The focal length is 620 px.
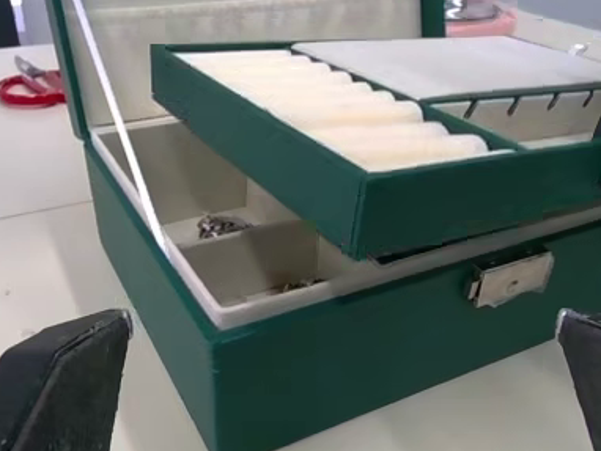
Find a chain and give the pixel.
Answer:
[211,227]

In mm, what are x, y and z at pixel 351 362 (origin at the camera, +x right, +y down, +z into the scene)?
(17, 46, 205)

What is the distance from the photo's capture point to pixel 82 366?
0.079 m

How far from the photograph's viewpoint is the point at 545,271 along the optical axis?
22.6 cm

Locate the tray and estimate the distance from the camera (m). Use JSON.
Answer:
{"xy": [417, 145], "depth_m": 0.191}

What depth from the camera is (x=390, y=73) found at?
0.264 m

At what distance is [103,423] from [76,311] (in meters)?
0.199

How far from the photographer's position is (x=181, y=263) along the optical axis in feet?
0.641

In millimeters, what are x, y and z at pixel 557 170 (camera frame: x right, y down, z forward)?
(76, -16, 186)

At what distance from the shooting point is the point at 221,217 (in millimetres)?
332

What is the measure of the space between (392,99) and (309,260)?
3.33 inches

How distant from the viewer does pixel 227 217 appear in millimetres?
332

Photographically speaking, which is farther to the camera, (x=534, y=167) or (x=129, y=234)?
(x=129, y=234)

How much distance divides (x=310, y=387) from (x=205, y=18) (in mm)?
224

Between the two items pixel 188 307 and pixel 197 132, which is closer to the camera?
pixel 188 307

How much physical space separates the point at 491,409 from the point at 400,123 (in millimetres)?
110

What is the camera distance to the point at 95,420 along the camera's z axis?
83 millimetres

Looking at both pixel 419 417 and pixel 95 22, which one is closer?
pixel 419 417

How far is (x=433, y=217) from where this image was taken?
168 millimetres
